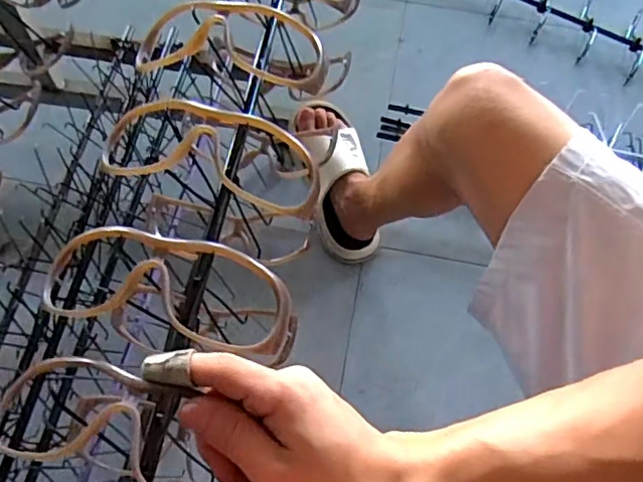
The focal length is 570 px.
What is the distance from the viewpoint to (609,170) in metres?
0.439

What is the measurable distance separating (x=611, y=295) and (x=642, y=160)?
1.790 ft

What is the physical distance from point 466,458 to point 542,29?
102.0 centimetres

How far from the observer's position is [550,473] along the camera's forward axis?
29.3cm

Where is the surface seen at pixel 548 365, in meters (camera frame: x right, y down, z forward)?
(0.188, 0.104, 0.469)

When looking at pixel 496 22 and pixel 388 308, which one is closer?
pixel 388 308

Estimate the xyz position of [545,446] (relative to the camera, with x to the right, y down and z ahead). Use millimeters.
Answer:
(119, 109, 298)

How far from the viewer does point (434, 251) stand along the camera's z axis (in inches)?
34.91

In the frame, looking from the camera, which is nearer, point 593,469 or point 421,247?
point 593,469

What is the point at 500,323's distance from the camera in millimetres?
496

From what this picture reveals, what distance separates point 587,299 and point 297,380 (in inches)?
10.96

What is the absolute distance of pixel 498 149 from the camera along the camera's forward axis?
18.20 inches

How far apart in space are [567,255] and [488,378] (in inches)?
16.17

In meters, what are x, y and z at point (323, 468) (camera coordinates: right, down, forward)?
(0.001, 0.108, 0.263)

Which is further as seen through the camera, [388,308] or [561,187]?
[388,308]

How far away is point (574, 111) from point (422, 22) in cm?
33.6

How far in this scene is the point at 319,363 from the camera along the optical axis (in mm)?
802

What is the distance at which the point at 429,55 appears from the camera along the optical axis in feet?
3.459

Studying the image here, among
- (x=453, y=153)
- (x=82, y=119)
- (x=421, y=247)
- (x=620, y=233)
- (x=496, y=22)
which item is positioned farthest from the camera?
(x=496, y=22)

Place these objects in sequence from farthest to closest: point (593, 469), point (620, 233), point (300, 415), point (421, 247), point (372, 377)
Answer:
point (421, 247), point (372, 377), point (620, 233), point (593, 469), point (300, 415)

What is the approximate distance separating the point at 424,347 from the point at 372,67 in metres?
0.511

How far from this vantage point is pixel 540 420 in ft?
1.034

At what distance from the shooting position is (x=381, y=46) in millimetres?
1053
